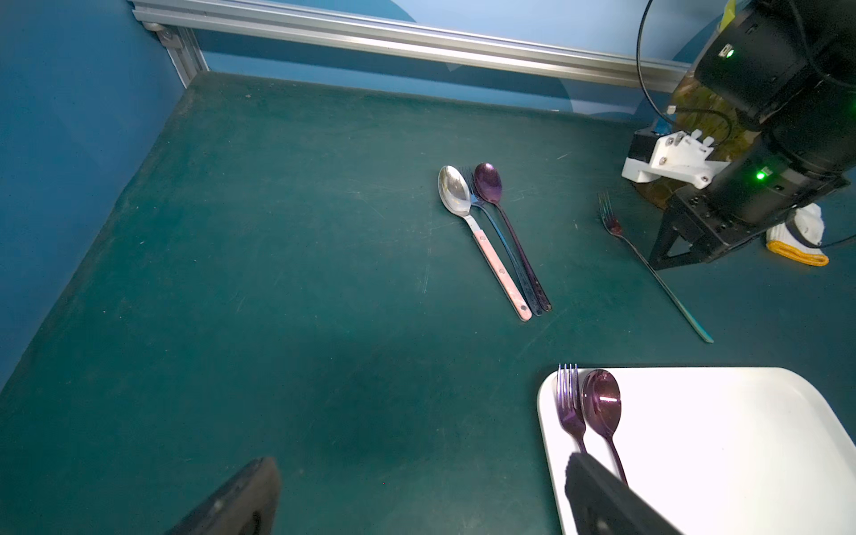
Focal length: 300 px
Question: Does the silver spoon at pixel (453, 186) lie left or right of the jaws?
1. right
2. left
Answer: 1.

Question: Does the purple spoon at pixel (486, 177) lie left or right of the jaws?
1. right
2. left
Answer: 1.

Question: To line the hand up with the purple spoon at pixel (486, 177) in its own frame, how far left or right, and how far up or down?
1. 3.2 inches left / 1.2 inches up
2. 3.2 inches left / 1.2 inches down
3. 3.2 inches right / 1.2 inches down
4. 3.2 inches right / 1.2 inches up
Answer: 4.

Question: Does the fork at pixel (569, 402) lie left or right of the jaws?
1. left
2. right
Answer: 2.

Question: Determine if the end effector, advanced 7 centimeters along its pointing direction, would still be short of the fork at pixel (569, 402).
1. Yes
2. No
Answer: 1.

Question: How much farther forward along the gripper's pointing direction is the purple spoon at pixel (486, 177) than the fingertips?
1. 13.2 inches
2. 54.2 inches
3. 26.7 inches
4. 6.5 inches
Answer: 1.

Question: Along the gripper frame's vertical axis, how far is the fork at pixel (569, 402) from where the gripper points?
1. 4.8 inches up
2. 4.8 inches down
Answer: 2.

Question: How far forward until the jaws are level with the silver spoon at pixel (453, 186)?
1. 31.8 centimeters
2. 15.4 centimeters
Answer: 1.

